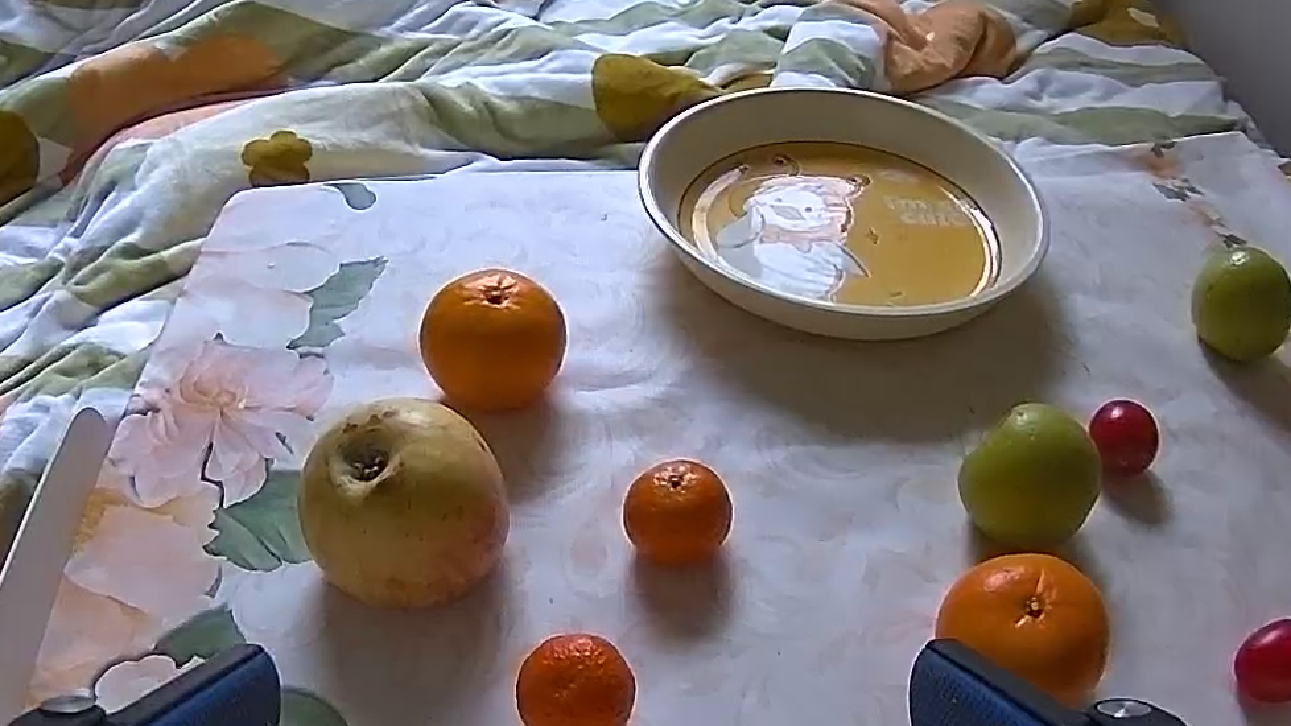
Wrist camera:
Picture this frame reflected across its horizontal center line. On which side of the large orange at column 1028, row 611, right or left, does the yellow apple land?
left
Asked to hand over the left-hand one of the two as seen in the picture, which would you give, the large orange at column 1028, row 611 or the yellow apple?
the yellow apple
